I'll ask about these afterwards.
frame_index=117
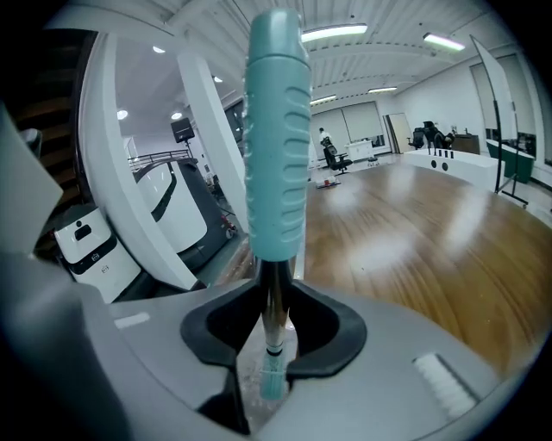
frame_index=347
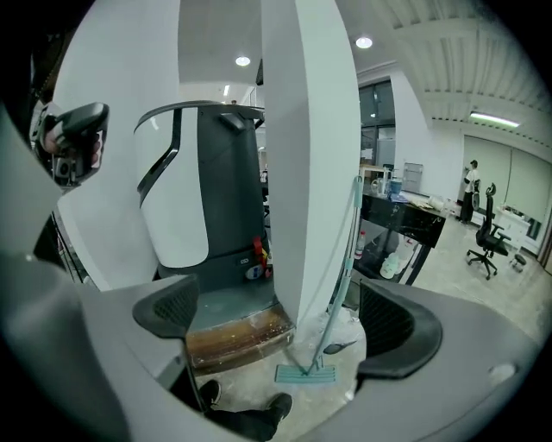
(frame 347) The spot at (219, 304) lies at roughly 63.8 centimeters from the camera.
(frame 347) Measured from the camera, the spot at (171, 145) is 43.2 centimeters away.
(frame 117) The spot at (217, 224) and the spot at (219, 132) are 92.2 centimeters apart.
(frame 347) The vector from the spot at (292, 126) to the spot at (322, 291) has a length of 58.8 centimeters.
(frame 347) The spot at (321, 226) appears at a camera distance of 33.6 centimeters.
